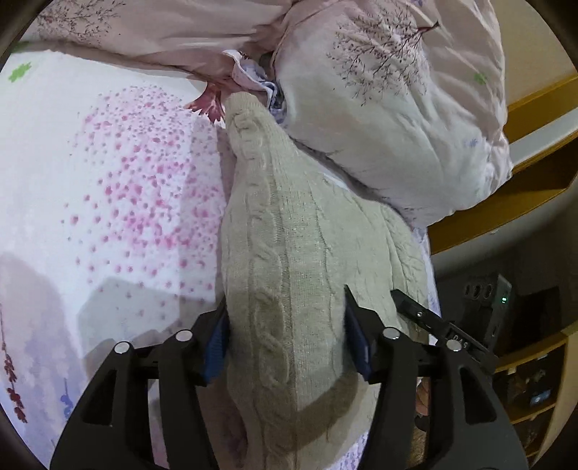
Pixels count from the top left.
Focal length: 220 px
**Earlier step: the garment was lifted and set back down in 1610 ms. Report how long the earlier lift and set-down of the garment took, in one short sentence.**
The earlier lift and set-down took 1610 ms.

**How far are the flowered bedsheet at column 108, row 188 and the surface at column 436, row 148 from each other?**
322 mm

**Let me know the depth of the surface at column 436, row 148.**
219 mm

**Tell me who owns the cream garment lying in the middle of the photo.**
I can't tell from the photo who owns the cream garment.

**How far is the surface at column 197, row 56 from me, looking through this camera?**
136 mm

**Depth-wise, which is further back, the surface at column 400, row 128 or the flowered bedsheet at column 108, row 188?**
the surface at column 400, row 128

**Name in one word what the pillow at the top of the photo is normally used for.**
Sleeping

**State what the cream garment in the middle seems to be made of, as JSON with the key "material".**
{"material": "knitted yarn"}

